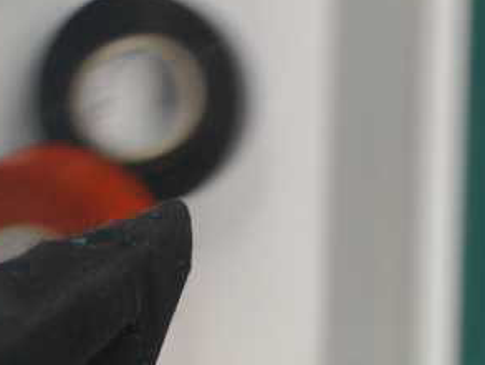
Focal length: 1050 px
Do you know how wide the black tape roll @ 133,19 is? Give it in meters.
0.064 meters
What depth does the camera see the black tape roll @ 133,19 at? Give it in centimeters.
32.3 centimeters
